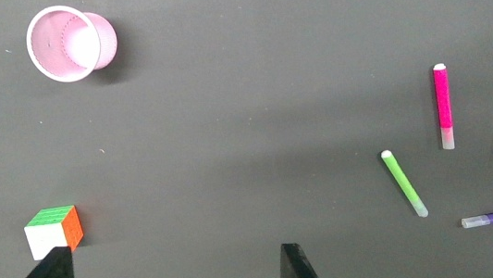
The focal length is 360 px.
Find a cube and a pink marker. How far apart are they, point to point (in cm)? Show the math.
Cube: at (55, 226), depth ~ 53.9 cm
Pink marker: at (441, 80), depth ~ 51.2 cm
Difference in the image plane ~ 60.7 cm
Depth difference = 53.9 - 51.2 = 2.7 cm
Total distance = sqrt(difference in the image plane**2 + depth difference**2) = sqrt(60.7**2 + 2.7**2) = 60.8 cm
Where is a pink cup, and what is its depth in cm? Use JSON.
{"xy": [71, 43], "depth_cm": 52.5}
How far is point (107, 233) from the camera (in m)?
0.611
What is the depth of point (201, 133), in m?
0.556
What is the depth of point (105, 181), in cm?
58.4
